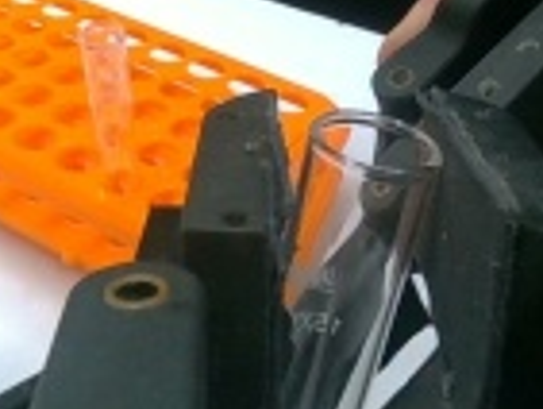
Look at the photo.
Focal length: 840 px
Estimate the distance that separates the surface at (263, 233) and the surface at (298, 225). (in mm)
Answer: 8 mm.
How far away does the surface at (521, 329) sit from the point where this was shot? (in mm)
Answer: 78 mm.
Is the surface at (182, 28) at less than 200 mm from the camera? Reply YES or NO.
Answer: NO.
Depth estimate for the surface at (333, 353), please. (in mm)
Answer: 91 mm.
